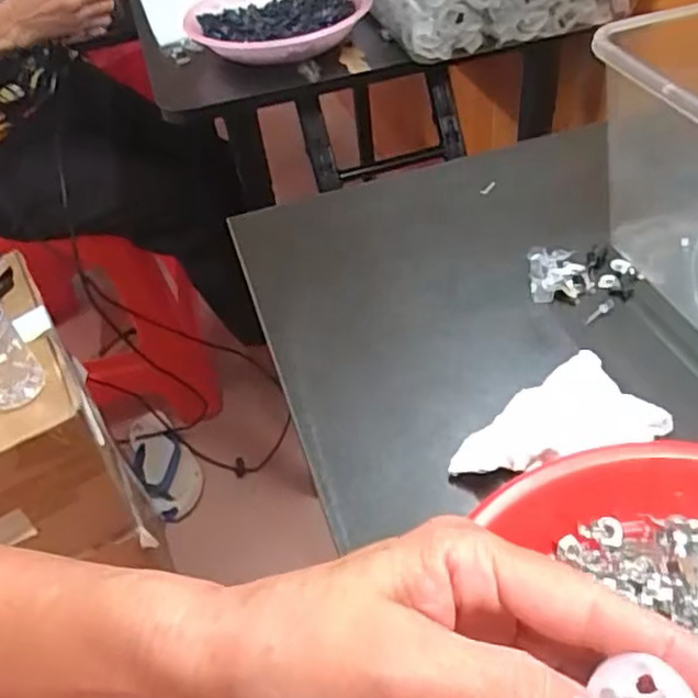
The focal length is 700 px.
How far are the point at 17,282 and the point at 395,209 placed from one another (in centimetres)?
58.7

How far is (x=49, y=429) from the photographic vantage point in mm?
747

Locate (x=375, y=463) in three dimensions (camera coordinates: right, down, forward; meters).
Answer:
(0.014, 0.056, 0.352)

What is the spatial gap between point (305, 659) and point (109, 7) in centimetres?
82.8

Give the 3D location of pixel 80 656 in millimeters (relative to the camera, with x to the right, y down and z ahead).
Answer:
(-86, 98, 240)

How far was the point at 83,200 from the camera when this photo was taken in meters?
0.961

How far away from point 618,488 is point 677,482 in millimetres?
27

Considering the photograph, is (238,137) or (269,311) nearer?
(269,311)

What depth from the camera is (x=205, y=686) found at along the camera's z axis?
0.680ft

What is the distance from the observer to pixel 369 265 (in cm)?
47.2

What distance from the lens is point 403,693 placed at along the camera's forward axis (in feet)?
0.598

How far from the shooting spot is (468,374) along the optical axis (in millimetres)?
391

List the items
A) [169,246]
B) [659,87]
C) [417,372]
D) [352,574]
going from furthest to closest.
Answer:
1. [169,246]
2. [417,372]
3. [659,87]
4. [352,574]

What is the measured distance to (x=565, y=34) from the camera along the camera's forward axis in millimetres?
672

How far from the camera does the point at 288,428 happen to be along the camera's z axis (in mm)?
1230

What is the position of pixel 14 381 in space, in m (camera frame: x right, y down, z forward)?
(-0.357, 0.032, 0.775)

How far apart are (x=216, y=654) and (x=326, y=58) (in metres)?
0.596

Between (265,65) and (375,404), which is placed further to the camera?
(265,65)

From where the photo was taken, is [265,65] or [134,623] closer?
[134,623]

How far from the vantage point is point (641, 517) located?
12.34 inches

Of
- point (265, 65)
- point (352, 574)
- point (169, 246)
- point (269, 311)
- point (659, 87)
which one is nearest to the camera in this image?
point (352, 574)

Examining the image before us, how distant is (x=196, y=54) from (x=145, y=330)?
19.00 inches

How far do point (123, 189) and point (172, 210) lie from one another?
8.6cm
